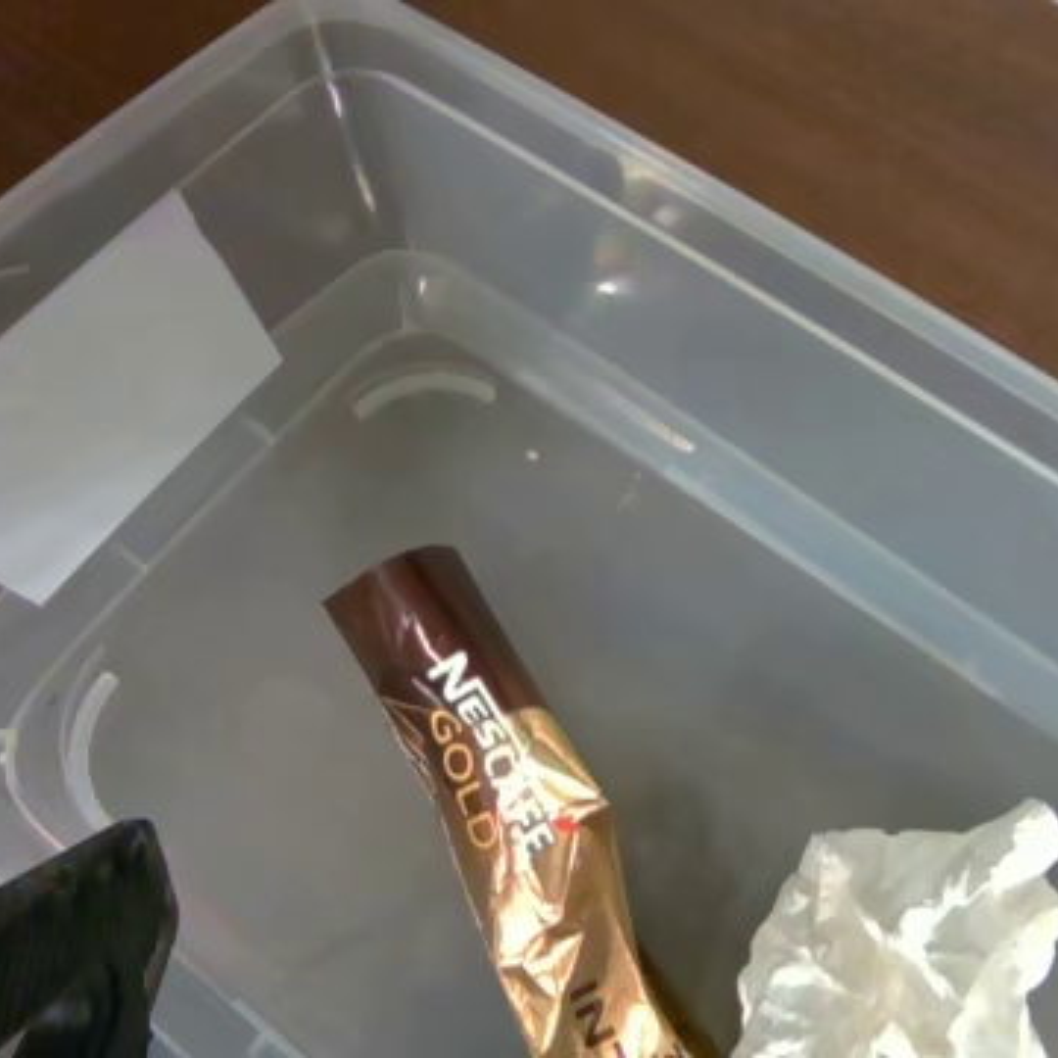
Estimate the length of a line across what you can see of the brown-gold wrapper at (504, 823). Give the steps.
Real size ≈ 3.4 cm
Edges: (452, 848), (594, 782)
Apparent size = √((594 − 452)² + (848 − 782)²) = 157 px
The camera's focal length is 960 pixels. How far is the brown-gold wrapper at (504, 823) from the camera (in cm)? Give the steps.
Distance from the camera = focal length × real size ÷ apparent size = 960 × 3.4 ÷ 157 = 20.8 cm
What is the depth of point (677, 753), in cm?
24.4
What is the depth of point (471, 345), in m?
0.282
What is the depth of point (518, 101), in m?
0.203
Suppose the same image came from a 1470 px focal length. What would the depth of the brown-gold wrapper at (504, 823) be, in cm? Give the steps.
Distance from the camera = focal length × real size ÷ apparent size = 1470 × 3.4 ÷ 157 = 31.8 cm
